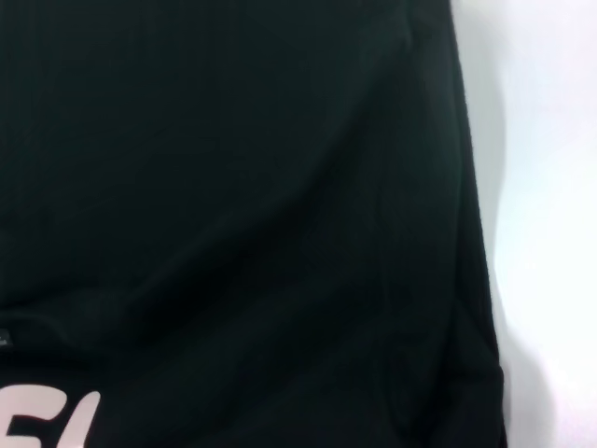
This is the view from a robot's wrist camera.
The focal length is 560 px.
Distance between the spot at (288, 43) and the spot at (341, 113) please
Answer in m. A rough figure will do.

About 0.05 m.

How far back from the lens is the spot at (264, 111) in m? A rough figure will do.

Roughly 0.30 m from the viewpoint.

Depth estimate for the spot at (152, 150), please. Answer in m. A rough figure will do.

Maybe 0.30 m.

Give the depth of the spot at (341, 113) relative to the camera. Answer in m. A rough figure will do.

Roughly 0.29 m.

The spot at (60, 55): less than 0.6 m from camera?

Yes.

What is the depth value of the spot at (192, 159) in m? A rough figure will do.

0.30 m or so.

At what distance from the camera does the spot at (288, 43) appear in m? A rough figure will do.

Roughly 0.31 m.

